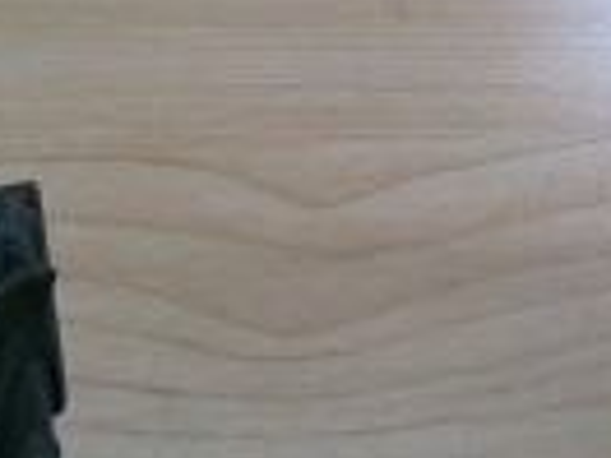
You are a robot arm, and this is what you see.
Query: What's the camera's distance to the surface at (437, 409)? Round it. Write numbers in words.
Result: thirteen centimetres
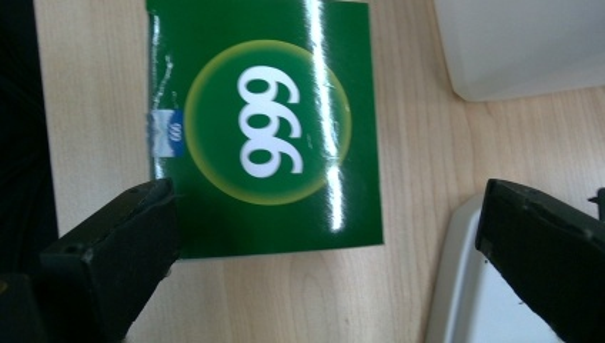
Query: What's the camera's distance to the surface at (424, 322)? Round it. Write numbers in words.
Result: eighteen centimetres
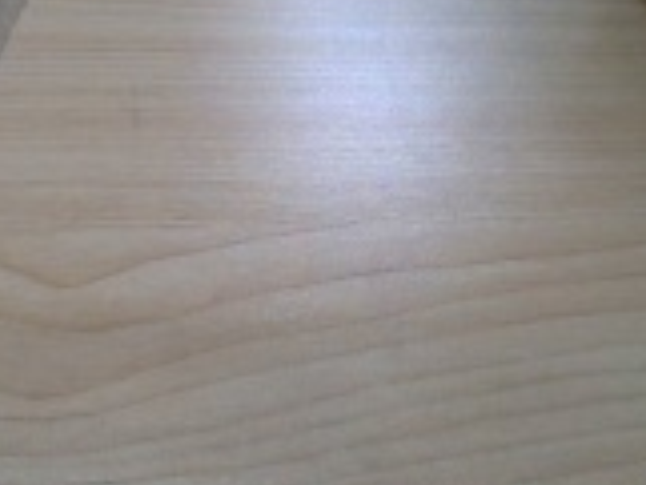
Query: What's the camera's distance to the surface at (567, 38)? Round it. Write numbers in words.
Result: twenty-four centimetres
